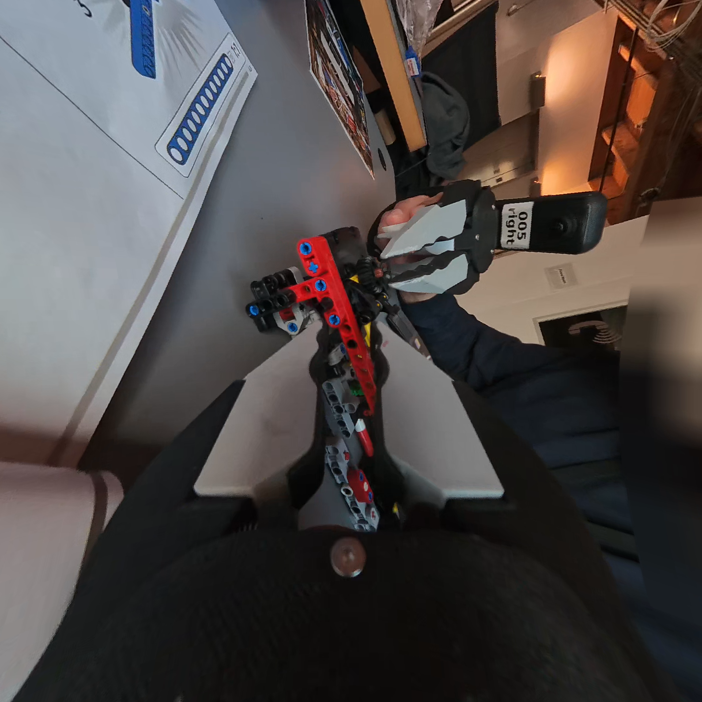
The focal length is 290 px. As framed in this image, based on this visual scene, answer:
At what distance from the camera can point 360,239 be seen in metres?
0.17

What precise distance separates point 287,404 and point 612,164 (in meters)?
7.34

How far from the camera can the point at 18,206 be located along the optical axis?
7.5cm

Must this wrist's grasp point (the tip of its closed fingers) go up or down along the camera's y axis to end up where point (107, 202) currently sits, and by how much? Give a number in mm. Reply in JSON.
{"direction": "up", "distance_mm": 33}

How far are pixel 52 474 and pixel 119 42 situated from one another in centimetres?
15.0

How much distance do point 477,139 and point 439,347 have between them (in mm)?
1291

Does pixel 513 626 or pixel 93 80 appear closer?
pixel 513 626

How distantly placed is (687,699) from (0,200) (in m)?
0.49

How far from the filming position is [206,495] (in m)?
0.06

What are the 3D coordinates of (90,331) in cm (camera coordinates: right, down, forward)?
(-7.4, -0.6, 8.3)

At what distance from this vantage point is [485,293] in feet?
9.76

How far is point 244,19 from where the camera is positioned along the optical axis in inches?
7.74

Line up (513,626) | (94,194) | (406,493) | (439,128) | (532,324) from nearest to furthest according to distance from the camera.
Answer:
(513,626) < (406,493) < (94,194) < (439,128) < (532,324)

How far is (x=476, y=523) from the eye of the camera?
0.191ft

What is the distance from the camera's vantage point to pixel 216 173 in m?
0.15

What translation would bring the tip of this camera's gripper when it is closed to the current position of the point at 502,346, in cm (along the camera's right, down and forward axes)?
(23.7, 0.7, 30.8)

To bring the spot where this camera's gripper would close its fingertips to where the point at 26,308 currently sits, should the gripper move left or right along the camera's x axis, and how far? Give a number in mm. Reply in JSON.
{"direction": "left", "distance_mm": 80}

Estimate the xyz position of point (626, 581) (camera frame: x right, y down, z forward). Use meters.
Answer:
(0.257, 0.215, 0.275)

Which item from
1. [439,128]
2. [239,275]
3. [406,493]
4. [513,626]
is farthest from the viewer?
[439,128]

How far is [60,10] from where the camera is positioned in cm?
9.3

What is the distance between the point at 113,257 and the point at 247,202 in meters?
0.09

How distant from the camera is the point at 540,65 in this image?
4400 mm

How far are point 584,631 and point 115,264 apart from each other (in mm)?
137

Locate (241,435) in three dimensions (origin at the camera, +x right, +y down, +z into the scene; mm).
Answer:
(-28, 22, 76)

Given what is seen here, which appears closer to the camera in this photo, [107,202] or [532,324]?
[107,202]

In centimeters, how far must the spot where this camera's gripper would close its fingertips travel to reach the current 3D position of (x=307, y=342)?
4.4
